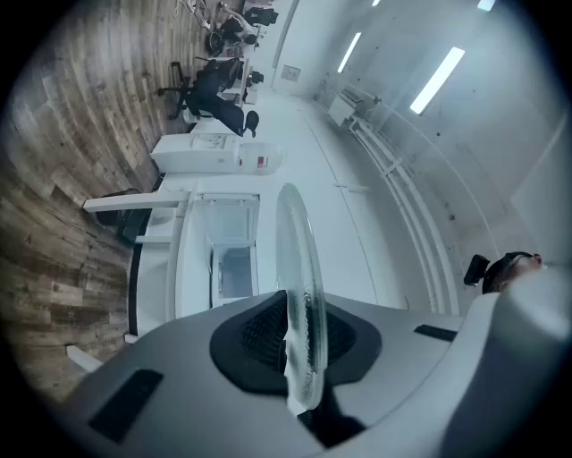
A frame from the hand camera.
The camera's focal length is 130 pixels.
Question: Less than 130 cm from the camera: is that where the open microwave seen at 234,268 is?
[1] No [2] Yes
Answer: [2]

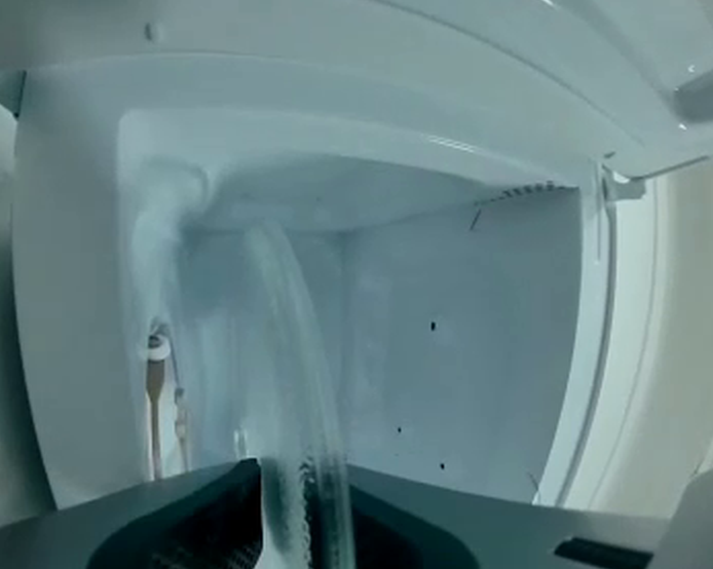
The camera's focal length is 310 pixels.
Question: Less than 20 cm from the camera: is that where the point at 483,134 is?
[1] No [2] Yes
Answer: [2]

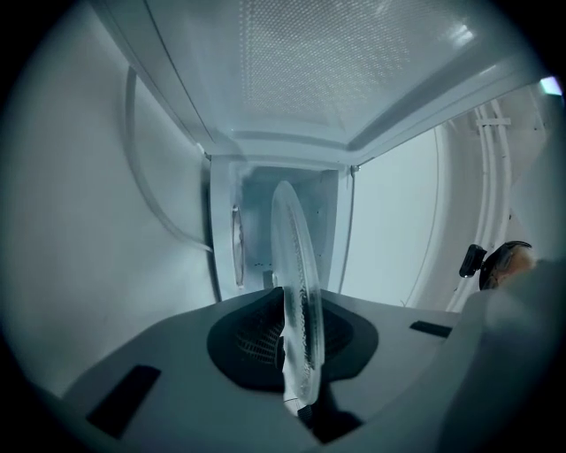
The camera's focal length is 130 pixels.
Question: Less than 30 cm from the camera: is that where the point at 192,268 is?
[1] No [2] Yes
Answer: [2]

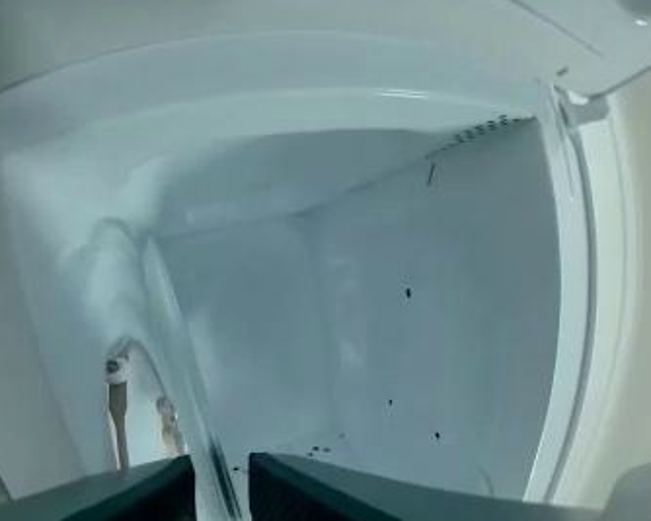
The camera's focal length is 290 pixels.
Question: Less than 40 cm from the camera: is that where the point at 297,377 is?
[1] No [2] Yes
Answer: [2]

